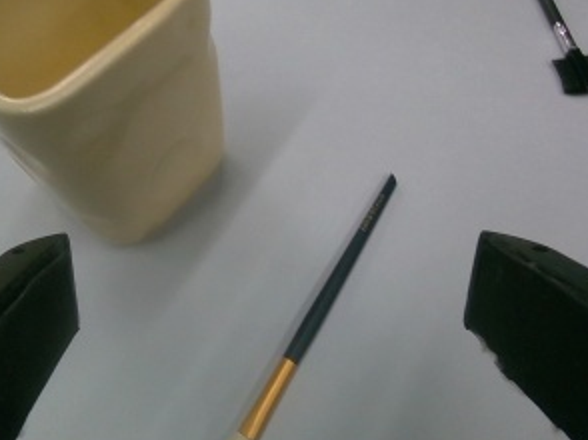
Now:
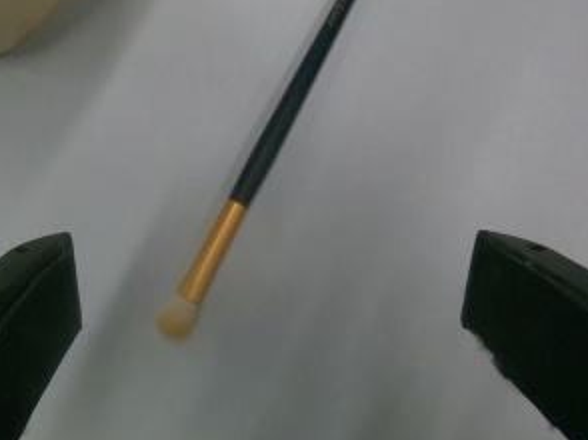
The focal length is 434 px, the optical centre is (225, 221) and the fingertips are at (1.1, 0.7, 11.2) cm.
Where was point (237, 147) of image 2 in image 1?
[290, 316]
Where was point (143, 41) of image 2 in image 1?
[226, 237]
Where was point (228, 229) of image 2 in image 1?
[281, 381]
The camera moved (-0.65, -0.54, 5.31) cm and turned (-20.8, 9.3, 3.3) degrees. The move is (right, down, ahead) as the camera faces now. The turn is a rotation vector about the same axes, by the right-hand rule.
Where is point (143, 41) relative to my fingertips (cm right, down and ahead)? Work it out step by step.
Same point in image 1: (226, 237)
Lens distortion: small
With the camera's turn undone = (226, 237) rotated by (20.8, -9.3, -3.3) degrees = (148, 75)
Shift in y = 75 - 41 = 34 px
Pixels from centre = 75 - 221 = -146 px
Depth = (focal length × move down - pixels from centre × move ahead) / shift = (434 × (-0.54) - (-146) × 5.31) / 34 = (-234.36 - (-775.26)) / 34 = 540.9 / 34 = 15.9 cm
Right of the camera = (x - centre x) × depth / focal length = (143 - 225) × 15.9 / 434 = -3.0 cm
Down from the camera = (y - centre y) × depth / focal length = (41 - 221) × 15.9 / 434 = -6.6 cm
From the fingertips = (right, down, depth) - fingertips = (-3.0, -6.6, 15.9) - (1.1, 0.7, 11.2) = (-4.1, -7.3, 4.7) cm
Between the fingers? no
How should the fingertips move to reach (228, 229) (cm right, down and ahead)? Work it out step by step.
Same point in image 1: (281, 381)
Lens distortion: small, but the shift is too small to rely on once the turn is undone
Depth by eye ≈ 14.7 cm
Right of the camera = (x - centre x) × depth / focal length = (228 - 225) × 14.7 / 434 = 0.1 cm
Down from the camera = (y - centre y) × depth / focal length = (229 - 221) × 14.7 / 434 = 0.3 cm
From the fingertips = (right, down, depth) - fingertips = (0.1, 0.3, 14.7) - (1.1, 0.7, 11.2) = (-1.0, -0.4, 3.5) cm
Between the fingers? no
